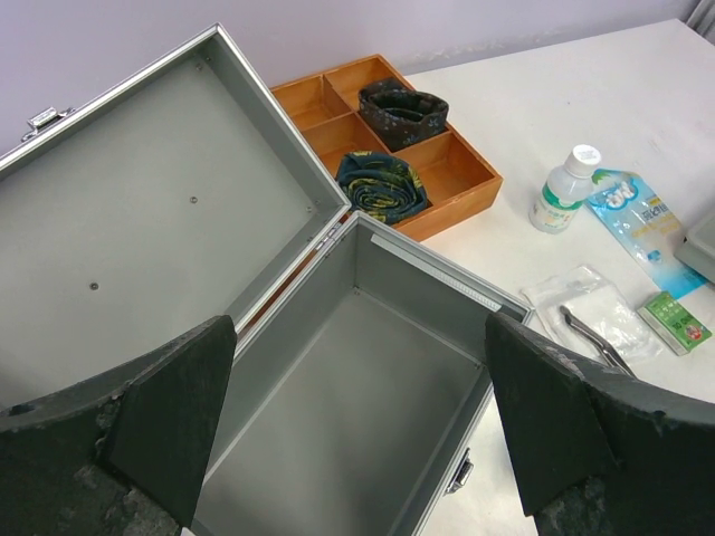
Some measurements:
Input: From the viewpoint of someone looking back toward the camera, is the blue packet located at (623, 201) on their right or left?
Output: Left
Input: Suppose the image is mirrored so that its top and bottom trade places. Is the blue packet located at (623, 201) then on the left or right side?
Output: Right
